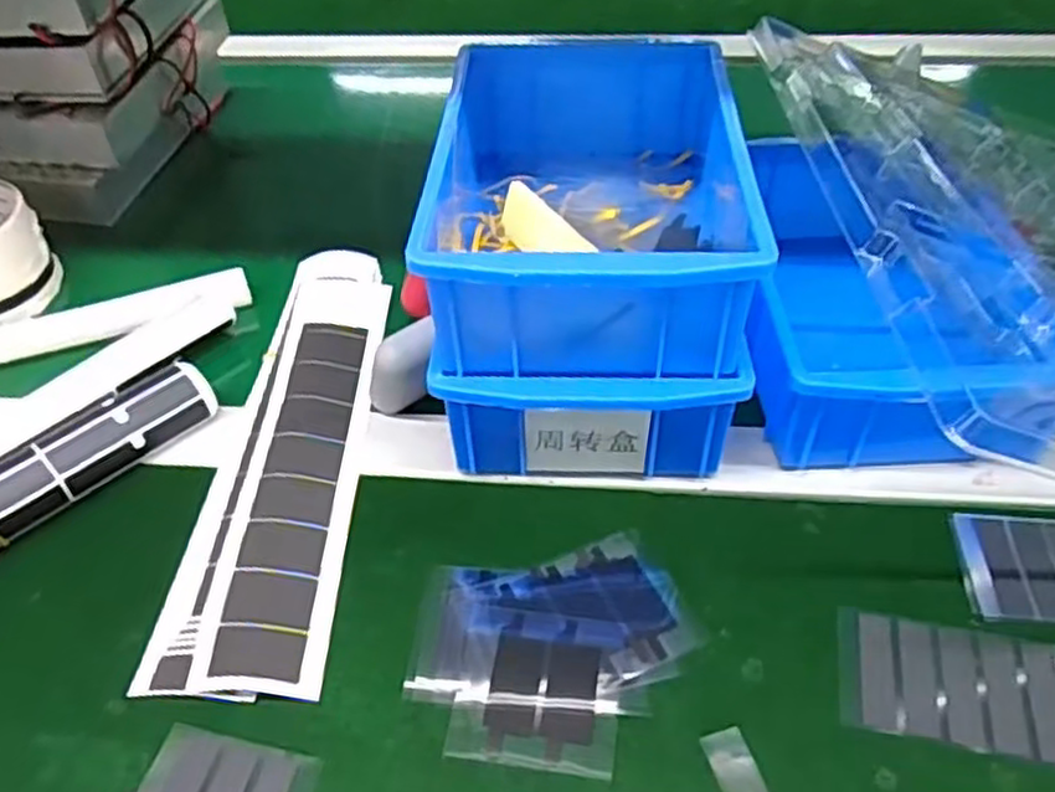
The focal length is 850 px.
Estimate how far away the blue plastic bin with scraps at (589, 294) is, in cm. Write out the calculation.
Endpoints: (405, 247), (777, 247)
True size ~ 17.2 cm
Size in the image = 777 - 405 = 372 px
Distance = focal length * true size / size in the image = 850 * 17.2 / 372 = 39.3 cm
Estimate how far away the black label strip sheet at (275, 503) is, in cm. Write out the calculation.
Endpoints: (377, 258), (204, 696)
True size ~ 23.1 cm
Size in the image = sqrt((377 - 204)**2 + (696 - 258)**2) = 471 px
Distance = focal length * true size / size in the image = 850 * 23.1 / 471 = 41.7 cm
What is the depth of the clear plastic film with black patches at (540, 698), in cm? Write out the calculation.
Endpoints: (451, 707), (617, 731)
True size ~ 6.4 cm
Size in the image = sqrt((617 - 451)**2 + (731 - 707)**2) = 168 px
Distance = focal length * true size / size in the image = 850 * 6.4 / 168 = 32.4 cm
